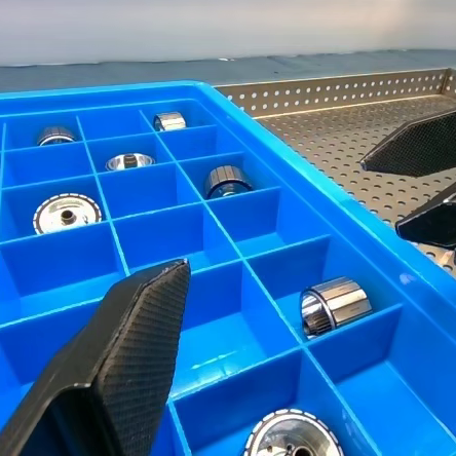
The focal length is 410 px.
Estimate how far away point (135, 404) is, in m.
0.07
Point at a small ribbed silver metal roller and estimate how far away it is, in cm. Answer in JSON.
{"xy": [227, 179], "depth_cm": 26.1}
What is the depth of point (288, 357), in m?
0.16
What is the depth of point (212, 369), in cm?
19.6
